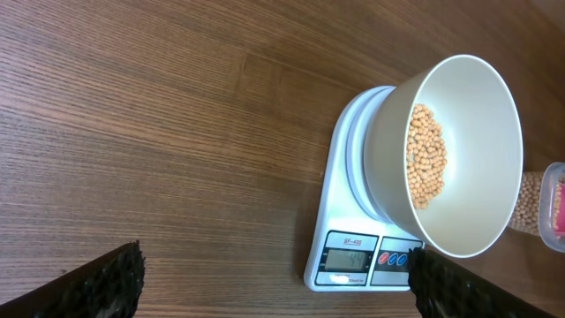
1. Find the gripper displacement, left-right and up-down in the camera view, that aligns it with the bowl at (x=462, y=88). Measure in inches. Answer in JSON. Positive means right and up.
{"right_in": 6.8, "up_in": 0.5}
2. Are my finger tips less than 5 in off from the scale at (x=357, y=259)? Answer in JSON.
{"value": false}
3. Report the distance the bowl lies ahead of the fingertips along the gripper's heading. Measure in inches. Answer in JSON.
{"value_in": 8.2}
